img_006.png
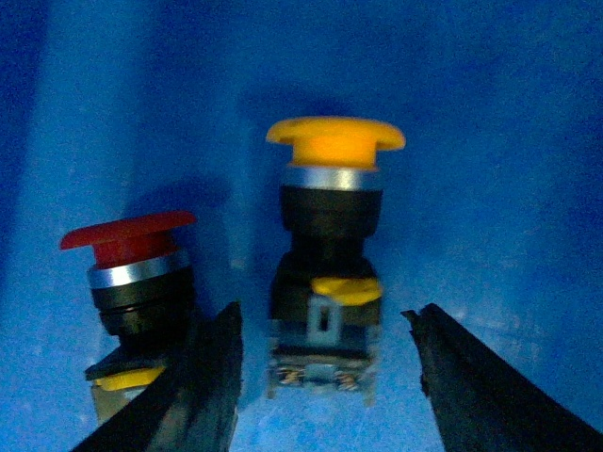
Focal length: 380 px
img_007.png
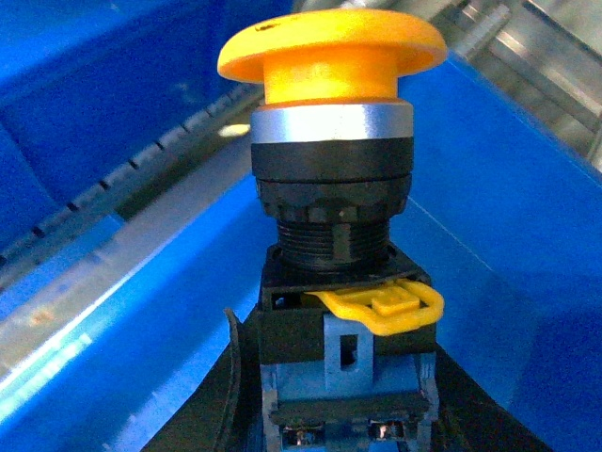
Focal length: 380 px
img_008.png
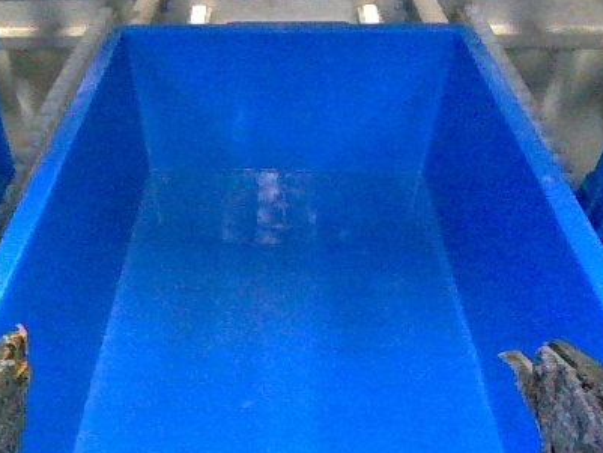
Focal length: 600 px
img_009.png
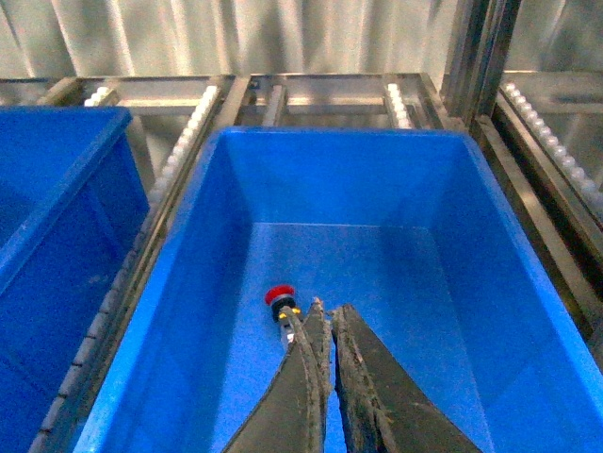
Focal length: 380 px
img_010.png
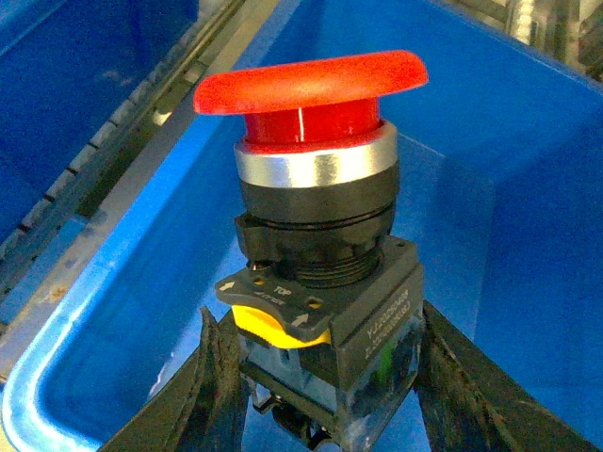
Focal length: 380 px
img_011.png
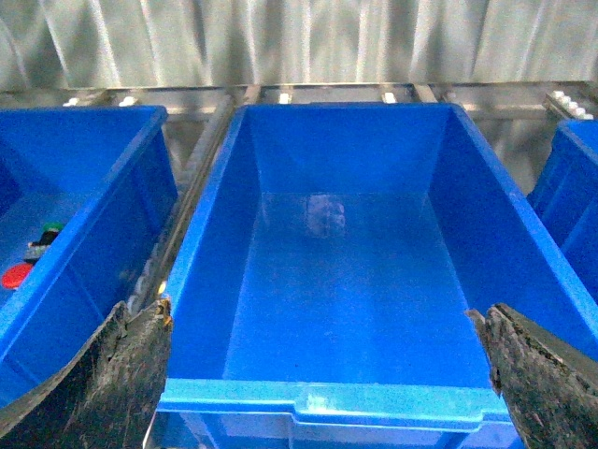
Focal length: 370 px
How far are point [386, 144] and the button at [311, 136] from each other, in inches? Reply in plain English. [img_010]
A string stretched from point [386, 144] to the button at [311, 136] would measure 0.6 inches.

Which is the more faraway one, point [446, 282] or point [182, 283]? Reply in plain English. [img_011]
In terms of distance to the camera, between point [446, 282] and point [182, 283] the larger belongs to point [446, 282].

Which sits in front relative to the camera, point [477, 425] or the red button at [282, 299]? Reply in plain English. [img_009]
In the comparison between point [477, 425] and the red button at [282, 299], the closer to the camera is point [477, 425].

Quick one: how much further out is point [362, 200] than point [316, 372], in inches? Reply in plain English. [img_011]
The camera's distance to point [362, 200] is greater than its distance to point [316, 372] by 10.6 inches.

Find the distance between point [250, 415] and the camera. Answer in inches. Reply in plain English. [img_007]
In camera coordinates, point [250, 415] has a depth of 2.6 inches.

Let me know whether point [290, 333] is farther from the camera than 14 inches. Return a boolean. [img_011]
True

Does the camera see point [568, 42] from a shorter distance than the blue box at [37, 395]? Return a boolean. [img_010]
False

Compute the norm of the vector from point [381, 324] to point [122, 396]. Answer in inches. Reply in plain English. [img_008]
The distance from point [381, 324] to point [122, 396] is 9.3 inches.

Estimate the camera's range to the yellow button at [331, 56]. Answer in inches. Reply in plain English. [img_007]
From the lens, the yellow button at [331, 56] is about 2.3 inches away.

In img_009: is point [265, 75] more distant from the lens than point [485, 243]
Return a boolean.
True

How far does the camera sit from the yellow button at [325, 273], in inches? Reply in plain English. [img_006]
The camera depth at the yellow button at [325, 273] is 4.2 inches.

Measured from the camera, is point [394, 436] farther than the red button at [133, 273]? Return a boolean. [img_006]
True

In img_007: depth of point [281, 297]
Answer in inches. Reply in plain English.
Point [281, 297] has a depth from the camera of 2.7 inches.

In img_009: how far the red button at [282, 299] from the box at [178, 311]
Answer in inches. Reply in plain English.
The distance from the red button at [282, 299] to the box at [178, 311] is 6.2 inches.

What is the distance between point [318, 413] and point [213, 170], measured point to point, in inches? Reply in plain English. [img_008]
Point [213, 170] lies at a distance from point [318, 413] of about 13.6 inches.

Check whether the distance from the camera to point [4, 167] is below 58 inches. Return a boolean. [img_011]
True

